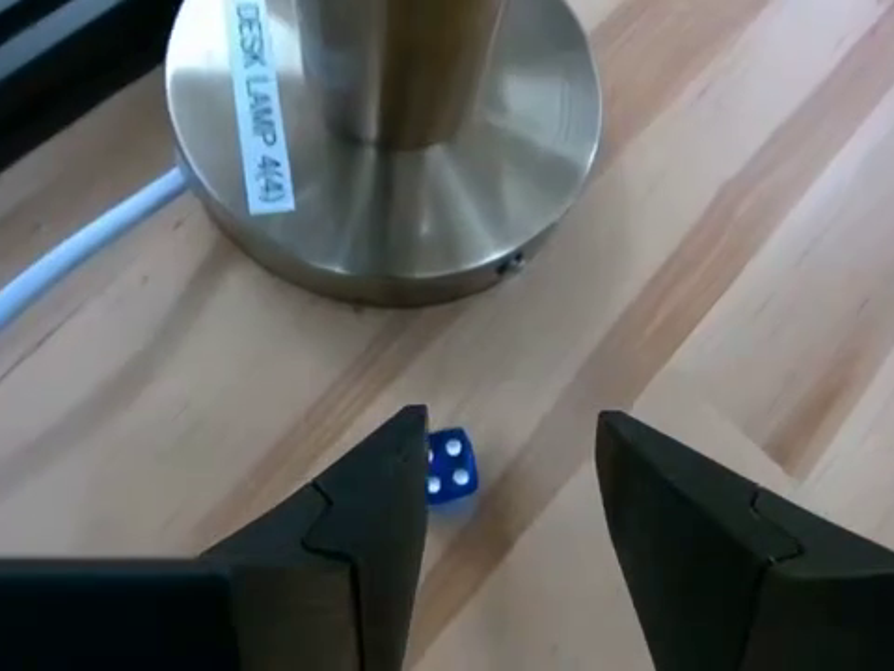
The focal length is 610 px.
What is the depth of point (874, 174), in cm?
16.7
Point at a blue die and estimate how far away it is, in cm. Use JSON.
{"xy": [451, 483], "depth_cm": 12.2}
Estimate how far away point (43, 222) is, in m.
0.13
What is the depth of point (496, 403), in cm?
13.6
